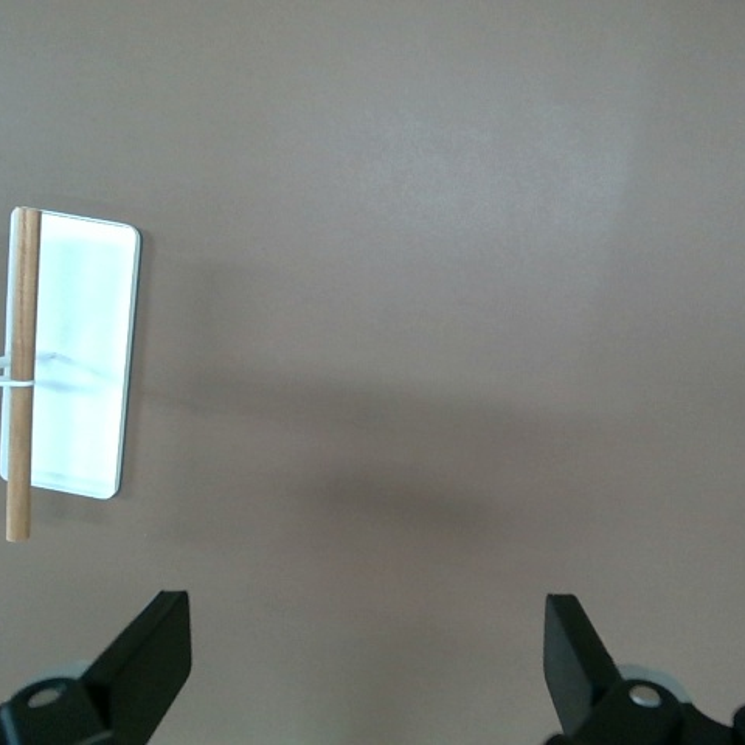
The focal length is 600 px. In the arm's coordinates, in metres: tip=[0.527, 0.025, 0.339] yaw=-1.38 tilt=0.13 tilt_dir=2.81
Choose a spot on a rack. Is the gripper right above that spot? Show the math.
Rack: at (70, 363)
Spot straight below the gripper: (422, 371)
Gap right in the picture ≈ -0.299 m
Gap up in the picture ≈ 0.011 m
Picture right, in the arm's axes = (cos(yaw), sin(yaw)) = (cos(-1.38), sin(-1.38)) = (0.190, -0.982)
Picture up, in the arm's axes = (-sin(yaw), cos(yaw)) = (0.982, 0.190)
Move = gap right * picture right + gap up * picture up = -0.299 * (0.190, -0.982) + 0.011 * (0.982, 0.190) = (-0.046, 0.296) m
Goal = tip + move = (0.527, 0.025) + (-0.046, 0.296) = (0.481, 0.321) m
Distance to move = sqrt((-0.046)^2 + 0.296^2) = 0.300 m
Lined up (within 0.02 m)? 0.300 >= 0.02, so no
